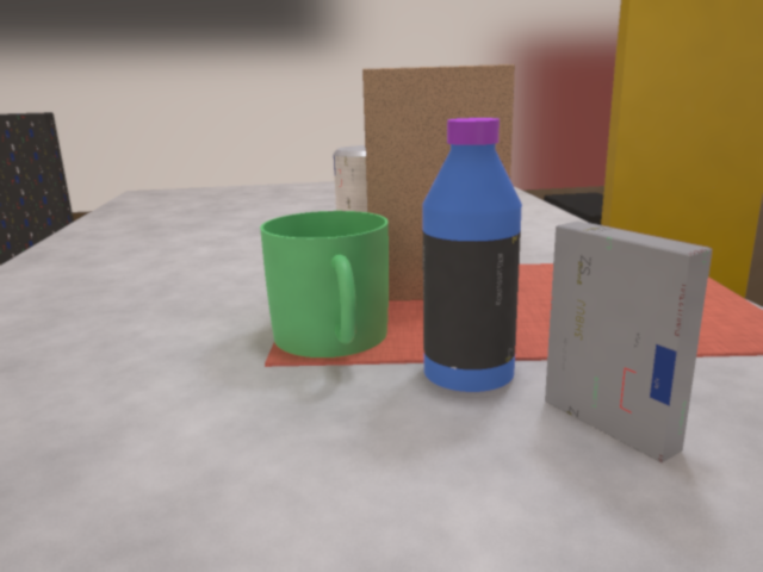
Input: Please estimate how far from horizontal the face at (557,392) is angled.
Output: 90°
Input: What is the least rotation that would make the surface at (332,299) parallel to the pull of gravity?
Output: 2°
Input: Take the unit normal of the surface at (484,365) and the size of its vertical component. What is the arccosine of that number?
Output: 89°
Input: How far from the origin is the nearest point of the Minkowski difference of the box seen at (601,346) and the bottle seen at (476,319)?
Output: 2.7 centimeters
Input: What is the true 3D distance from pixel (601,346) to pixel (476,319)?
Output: 7.3 centimeters
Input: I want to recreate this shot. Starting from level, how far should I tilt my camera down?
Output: 18°
